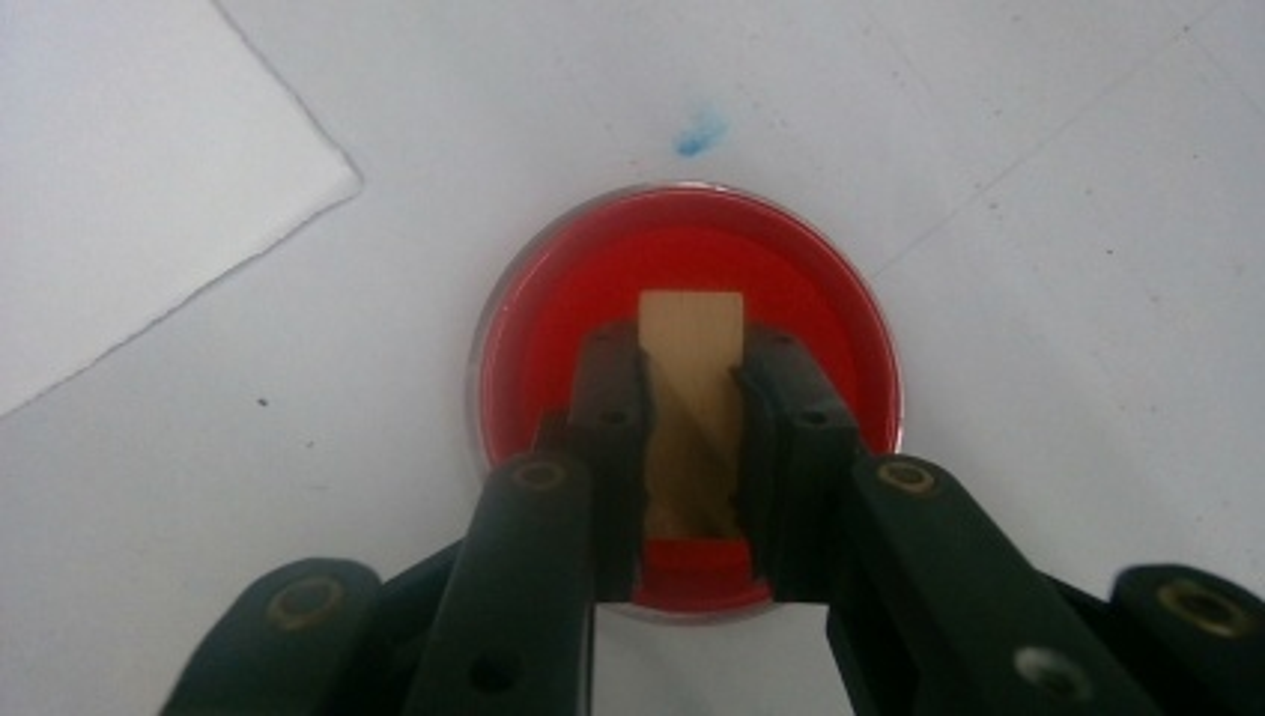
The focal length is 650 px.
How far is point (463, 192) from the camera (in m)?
0.130
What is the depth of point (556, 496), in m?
0.068
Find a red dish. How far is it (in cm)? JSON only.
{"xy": [678, 237], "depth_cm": 12.1}
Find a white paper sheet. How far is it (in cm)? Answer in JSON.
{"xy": [168, 159], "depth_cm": 12.5}
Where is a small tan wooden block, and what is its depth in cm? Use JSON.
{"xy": [690, 320], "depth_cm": 9.3}
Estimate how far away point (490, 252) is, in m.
0.129
